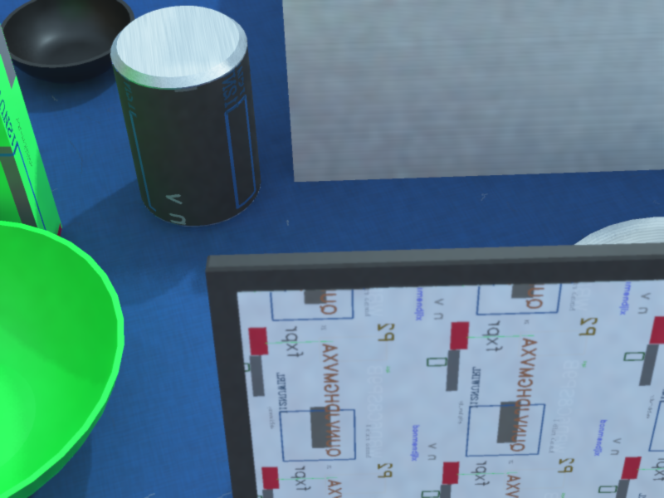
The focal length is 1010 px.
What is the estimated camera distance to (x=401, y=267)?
0.995 ft

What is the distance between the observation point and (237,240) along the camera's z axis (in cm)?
59.6

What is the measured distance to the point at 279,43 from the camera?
731 mm

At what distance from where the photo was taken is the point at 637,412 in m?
0.339

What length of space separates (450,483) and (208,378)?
199 millimetres

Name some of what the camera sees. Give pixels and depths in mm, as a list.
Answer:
- can [188,114]: 537 mm
- bowl [65,37]: 733 mm

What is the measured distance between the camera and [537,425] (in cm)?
34.2

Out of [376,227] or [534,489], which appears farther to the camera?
[376,227]

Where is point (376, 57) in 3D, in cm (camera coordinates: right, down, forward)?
(2.5, -10.6, 56.3)

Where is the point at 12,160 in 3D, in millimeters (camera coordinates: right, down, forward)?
(-164, -45, 519)

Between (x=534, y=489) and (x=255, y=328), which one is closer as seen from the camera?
(x=255, y=328)

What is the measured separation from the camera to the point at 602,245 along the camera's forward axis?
307mm

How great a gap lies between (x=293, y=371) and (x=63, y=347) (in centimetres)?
23.6

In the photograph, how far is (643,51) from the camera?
1.854ft

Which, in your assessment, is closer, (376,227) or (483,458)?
(483,458)

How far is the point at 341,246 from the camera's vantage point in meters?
0.590

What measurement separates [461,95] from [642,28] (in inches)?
4.14

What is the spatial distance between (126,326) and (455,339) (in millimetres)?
278
